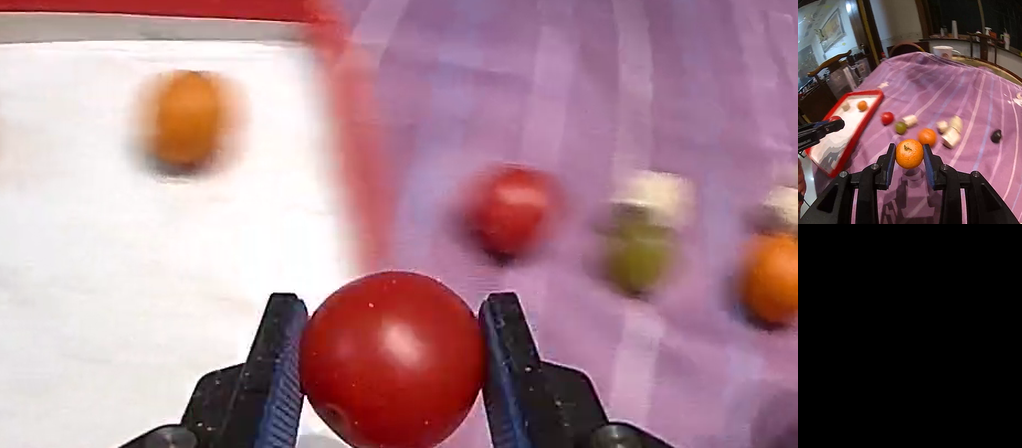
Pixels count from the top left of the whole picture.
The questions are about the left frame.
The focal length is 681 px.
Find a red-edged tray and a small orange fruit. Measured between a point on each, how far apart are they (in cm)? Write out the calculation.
Red-edged tray: pixel (365, 155), depth ≈ 22.0 cm
Small orange fruit: pixel (191, 118), depth ≈ 22.1 cm
Difference in the image plane ≈ 6.0 cm
Depth difference = 22.1 - 22.0 = 0.1 cm
Distance = sqrt(difference in the image plane^2 + depth difference^2) = sqrt(6.0^2 + 0.1^2) = 6.0 cm
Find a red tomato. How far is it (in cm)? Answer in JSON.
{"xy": [393, 362], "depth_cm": 10.2}
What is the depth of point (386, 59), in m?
0.300
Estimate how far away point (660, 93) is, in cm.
32.2
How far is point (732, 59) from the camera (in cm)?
35.9
